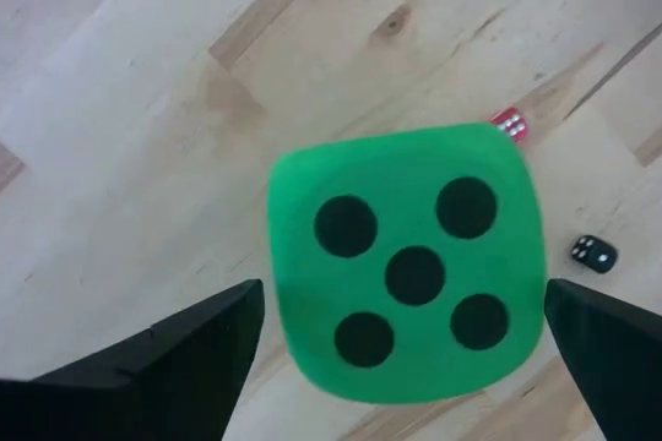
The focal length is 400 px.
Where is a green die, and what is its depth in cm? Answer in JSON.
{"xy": [403, 265], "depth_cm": 10.8}
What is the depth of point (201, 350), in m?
0.075
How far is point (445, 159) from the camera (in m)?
0.105
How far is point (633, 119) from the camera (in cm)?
18.1
